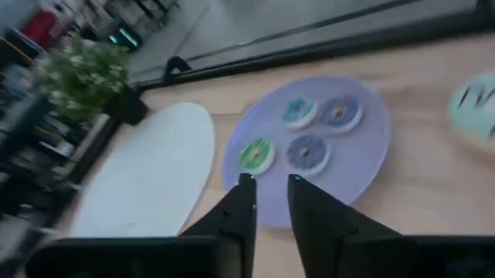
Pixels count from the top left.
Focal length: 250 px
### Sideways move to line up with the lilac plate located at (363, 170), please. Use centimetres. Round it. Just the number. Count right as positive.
10

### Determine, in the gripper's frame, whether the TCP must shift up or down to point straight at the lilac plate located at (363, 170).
down

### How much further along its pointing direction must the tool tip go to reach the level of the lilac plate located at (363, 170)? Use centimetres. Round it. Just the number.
11

